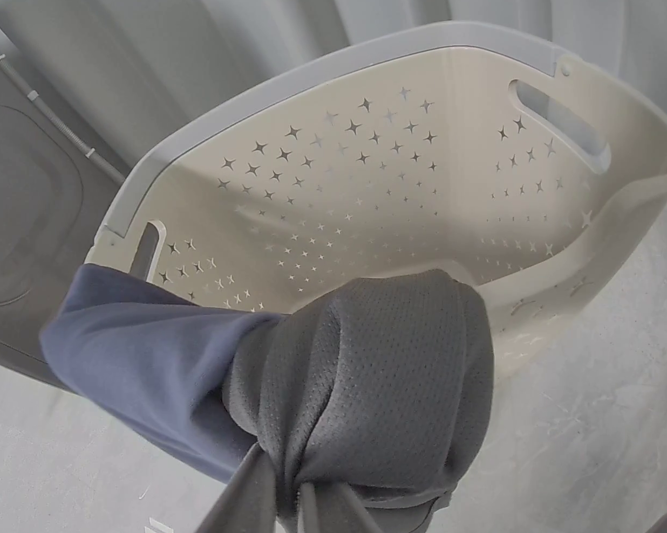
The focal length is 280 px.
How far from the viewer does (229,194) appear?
317mm

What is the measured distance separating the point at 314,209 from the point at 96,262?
25.7cm

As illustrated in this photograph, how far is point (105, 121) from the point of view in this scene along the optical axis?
0.441 m

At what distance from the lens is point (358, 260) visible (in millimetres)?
454

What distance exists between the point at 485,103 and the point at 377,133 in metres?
0.113

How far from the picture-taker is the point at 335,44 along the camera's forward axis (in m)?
0.422

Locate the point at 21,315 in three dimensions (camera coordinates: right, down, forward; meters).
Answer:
(-0.427, 0.058, 0.236)

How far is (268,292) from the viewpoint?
0.426m

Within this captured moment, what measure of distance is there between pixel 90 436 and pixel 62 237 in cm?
53.3

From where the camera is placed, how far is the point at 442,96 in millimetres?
263

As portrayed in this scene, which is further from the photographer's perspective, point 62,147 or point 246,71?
point 246,71

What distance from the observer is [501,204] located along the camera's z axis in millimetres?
297

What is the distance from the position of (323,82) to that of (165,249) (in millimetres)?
229

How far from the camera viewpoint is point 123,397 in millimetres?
92

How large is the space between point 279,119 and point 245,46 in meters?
0.323

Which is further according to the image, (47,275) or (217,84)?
(217,84)

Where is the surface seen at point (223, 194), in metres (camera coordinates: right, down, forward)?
(-0.128, -0.088, 0.315)

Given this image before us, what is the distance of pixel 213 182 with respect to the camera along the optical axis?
299 millimetres

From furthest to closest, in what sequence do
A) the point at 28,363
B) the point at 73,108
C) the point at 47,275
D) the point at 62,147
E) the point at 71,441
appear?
1. the point at 71,441
2. the point at 73,108
3. the point at 62,147
4. the point at 47,275
5. the point at 28,363

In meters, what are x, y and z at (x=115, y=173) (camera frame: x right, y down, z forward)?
(-0.415, -0.196, 0.437)

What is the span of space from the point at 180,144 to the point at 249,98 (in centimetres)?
8.7

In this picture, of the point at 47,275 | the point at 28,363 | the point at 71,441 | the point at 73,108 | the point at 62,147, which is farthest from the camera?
the point at 71,441

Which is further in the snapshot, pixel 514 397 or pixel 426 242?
pixel 426 242
